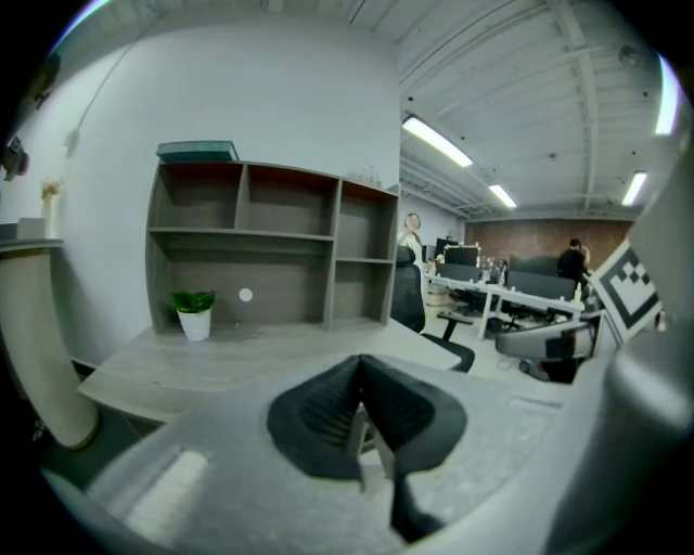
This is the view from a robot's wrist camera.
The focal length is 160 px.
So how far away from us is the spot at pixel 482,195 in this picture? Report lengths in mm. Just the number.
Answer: 3069
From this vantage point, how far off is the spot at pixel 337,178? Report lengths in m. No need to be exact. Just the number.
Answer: 0.51
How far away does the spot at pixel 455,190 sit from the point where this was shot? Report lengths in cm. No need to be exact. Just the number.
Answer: 301
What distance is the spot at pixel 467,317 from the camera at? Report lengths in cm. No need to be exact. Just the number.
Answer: 274
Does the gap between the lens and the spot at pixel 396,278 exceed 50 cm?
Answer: yes
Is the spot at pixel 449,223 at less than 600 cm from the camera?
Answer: yes
